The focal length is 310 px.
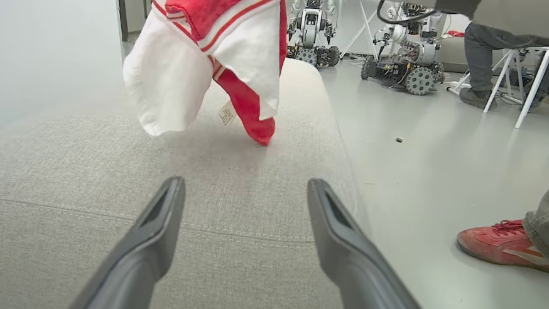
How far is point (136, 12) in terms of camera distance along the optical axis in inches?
156.35

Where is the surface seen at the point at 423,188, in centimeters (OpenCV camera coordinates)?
(50.6, 11.7, 111.3)

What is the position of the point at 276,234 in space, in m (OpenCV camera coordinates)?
(0.002, 0.074, 0.285)

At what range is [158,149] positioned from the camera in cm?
35.1

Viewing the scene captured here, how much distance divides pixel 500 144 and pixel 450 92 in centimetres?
103.3

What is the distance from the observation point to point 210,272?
27.1 centimetres

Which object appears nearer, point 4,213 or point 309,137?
point 4,213

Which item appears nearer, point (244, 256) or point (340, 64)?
point (244, 256)

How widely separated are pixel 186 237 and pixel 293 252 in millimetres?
98

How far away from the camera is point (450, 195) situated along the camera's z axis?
42.75 inches

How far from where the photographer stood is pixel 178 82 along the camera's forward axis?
27.7 cm

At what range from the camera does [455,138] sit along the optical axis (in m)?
1.610

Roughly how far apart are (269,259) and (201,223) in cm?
7.1

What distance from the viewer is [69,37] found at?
0.831m

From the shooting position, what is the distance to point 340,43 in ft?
11.370

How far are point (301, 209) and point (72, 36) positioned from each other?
35.61 inches

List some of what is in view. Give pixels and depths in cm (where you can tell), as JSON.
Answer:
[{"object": "red-and-white garment", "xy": [211, 30], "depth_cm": 25.8}, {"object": "small tag", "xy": [227, 114]}]

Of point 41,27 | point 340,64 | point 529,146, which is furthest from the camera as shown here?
point 340,64
